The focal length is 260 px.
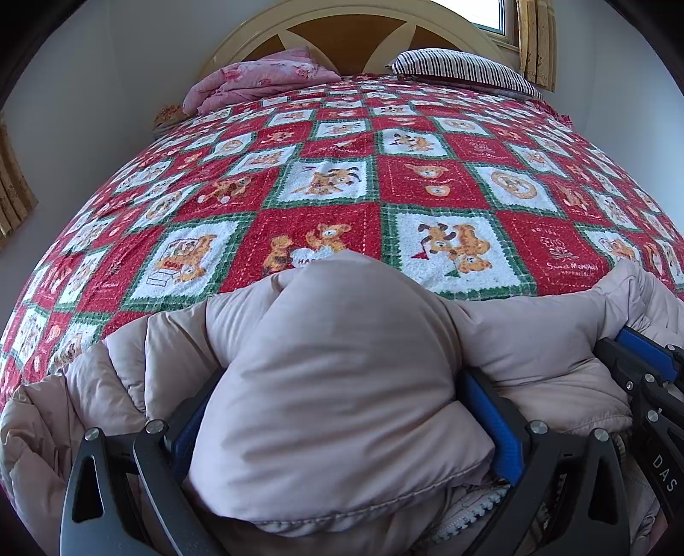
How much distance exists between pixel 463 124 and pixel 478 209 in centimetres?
26.5

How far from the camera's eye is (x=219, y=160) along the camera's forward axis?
0.304 metres

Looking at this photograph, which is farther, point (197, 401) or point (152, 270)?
point (152, 270)

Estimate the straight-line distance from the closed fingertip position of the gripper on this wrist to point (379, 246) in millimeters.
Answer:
71

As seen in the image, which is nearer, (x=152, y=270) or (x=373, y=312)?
(x=373, y=312)

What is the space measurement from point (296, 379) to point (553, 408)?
9.8 cm

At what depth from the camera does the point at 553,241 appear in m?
0.152

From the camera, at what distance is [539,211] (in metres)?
0.176

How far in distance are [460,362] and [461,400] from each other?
1.5cm

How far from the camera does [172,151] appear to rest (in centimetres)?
41.3

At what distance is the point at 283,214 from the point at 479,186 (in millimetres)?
169

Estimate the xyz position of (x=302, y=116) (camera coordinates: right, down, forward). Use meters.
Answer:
(-0.076, -0.316, 0.386)

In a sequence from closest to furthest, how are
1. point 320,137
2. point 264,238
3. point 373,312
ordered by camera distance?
point 373,312 < point 264,238 < point 320,137

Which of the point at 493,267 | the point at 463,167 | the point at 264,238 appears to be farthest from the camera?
the point at 463,167

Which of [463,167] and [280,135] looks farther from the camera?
[280,135]

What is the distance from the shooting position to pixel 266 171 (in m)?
0.225

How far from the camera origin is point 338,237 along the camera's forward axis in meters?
0.160

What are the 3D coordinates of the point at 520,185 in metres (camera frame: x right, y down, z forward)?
(0.172, -0.108, 0.200)

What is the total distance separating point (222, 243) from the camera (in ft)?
0.538

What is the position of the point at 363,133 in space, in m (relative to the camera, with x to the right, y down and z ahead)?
(0.024, -0.209, 0.295)

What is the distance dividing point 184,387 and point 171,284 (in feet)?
0.294

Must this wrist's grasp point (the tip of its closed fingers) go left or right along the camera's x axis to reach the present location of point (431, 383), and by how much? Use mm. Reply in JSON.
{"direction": "right", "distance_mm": 26}

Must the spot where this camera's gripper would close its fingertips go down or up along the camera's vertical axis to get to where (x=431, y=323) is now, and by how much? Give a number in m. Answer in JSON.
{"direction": "up", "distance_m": 0.025}

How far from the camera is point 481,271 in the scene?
0.138m

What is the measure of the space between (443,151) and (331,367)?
0.284 metres

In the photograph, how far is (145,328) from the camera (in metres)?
0.097

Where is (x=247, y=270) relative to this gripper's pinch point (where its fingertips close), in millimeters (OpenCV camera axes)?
(-57, -50, 18)
